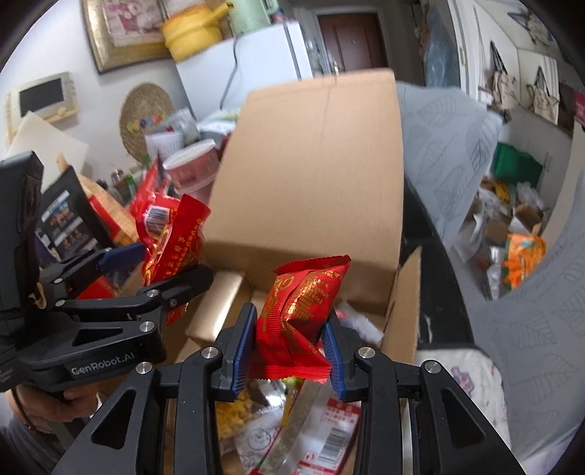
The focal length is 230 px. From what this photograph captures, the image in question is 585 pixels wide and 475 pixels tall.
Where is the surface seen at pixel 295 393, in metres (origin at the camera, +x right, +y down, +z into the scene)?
(0.006, 0.115, 0.153)

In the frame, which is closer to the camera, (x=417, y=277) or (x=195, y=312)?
(x=417, y=277)

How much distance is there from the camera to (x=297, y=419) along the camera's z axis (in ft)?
0.429

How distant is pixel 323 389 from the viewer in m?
0.147

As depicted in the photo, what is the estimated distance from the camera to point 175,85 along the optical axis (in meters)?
0.691

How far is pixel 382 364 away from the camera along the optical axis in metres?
0.066

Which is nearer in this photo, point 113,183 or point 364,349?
point 364,349

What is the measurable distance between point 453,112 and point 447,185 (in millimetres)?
172

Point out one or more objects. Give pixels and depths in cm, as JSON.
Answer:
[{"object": "small red snack packet", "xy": [300, 311], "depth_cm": 9.6}]

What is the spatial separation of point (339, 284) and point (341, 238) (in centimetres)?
10.1

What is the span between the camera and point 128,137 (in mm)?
398

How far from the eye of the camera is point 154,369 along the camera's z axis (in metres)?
0.061

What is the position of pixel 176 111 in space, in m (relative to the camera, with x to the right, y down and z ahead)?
(-0.359, -0.442, 0.560)

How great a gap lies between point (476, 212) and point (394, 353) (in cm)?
147.0

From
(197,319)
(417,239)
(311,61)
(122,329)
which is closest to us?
(122,329)

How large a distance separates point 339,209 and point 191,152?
25.2 cm

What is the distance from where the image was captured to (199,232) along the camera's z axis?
4.90 inches

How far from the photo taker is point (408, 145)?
1.563 feet
